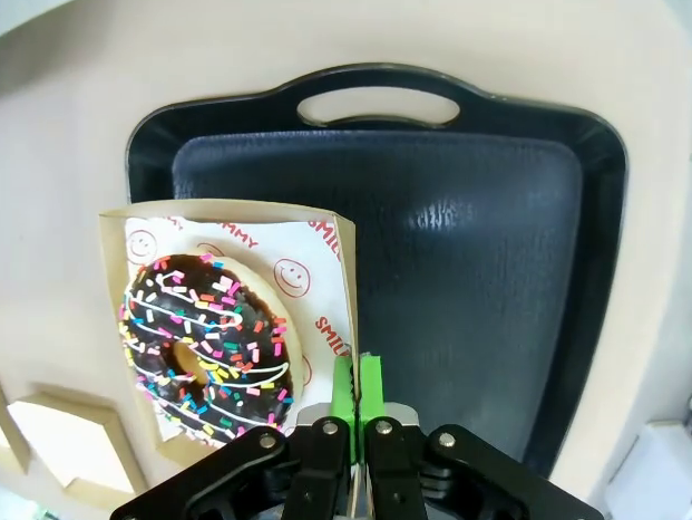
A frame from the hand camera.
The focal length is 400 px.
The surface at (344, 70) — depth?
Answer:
6.9 inches
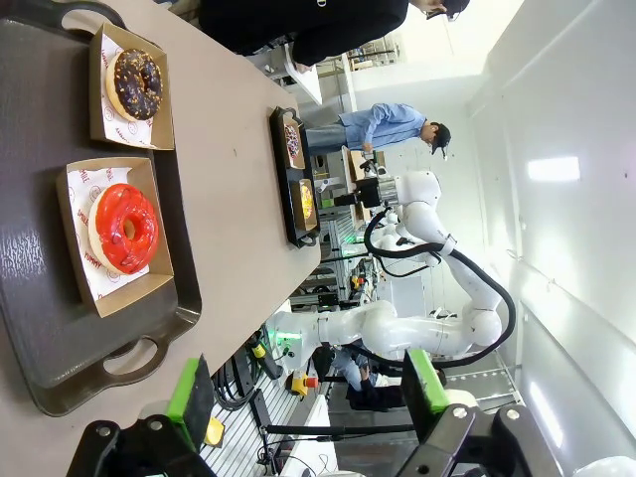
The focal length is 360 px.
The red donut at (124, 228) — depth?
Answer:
13.5 inches
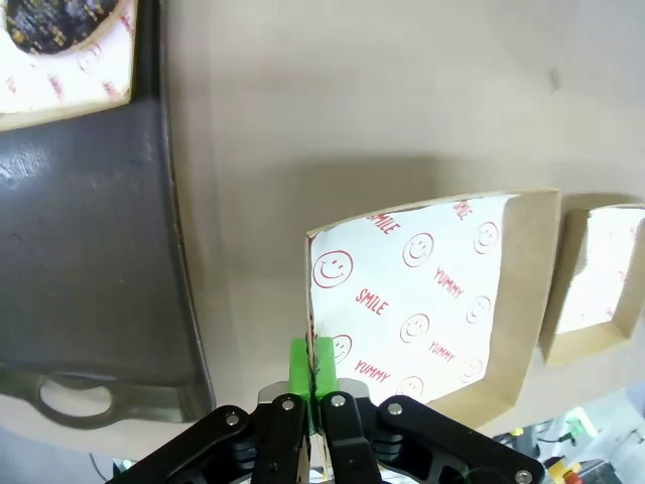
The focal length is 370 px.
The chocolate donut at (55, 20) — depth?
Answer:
5.2 inches
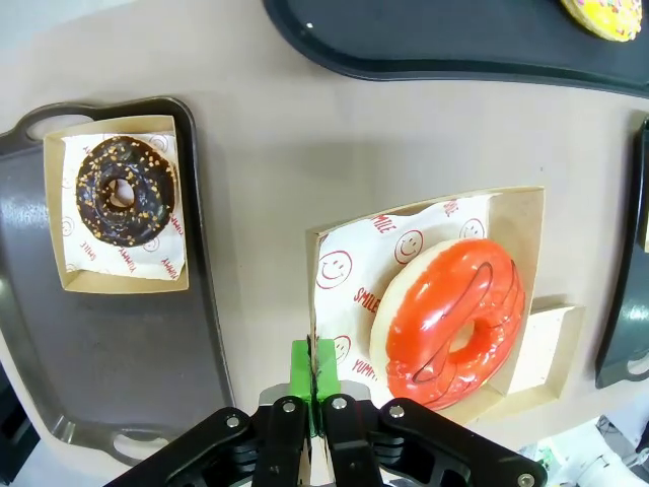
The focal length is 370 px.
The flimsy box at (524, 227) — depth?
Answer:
6.5 inches
